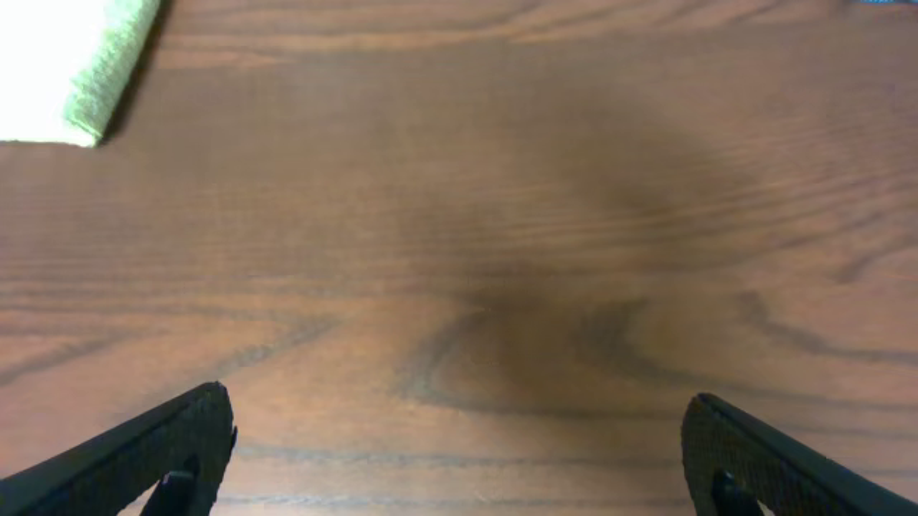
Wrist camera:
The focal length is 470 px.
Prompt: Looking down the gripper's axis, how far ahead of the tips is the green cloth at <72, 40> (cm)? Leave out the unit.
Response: 24.8

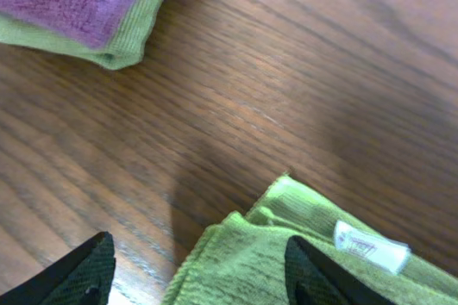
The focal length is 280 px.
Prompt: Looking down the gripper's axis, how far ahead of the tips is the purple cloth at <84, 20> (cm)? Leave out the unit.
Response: 5.9

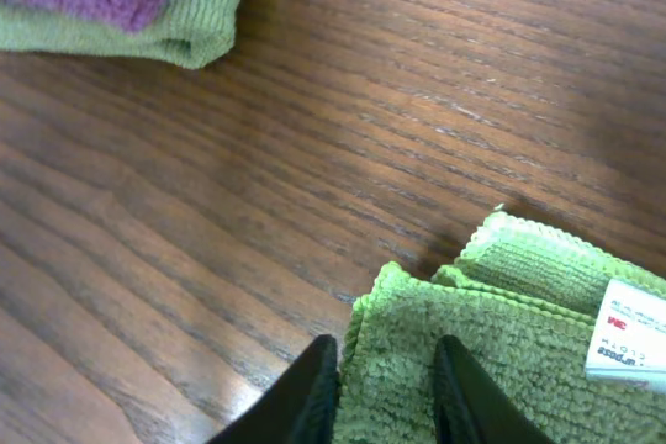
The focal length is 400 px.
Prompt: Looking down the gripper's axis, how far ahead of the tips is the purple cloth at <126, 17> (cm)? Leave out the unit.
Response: 4.1

